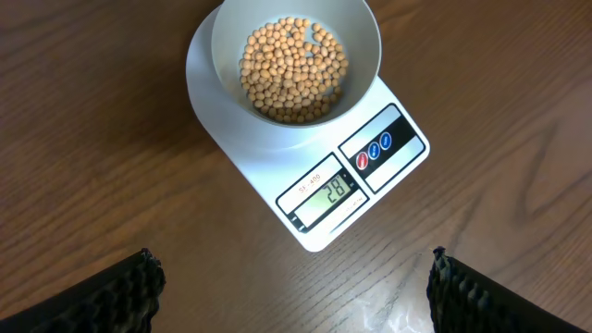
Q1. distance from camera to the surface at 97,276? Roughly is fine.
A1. Around 8 cm.

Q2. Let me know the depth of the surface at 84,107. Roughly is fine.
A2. Around 28 cm.

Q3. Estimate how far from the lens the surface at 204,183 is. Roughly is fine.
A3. Around 28 cm.

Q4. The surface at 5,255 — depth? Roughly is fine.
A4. Around 26 cm.

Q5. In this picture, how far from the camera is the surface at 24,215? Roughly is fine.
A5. Around 26 cm.

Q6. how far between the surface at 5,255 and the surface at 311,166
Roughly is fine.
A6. Around 28 cm.

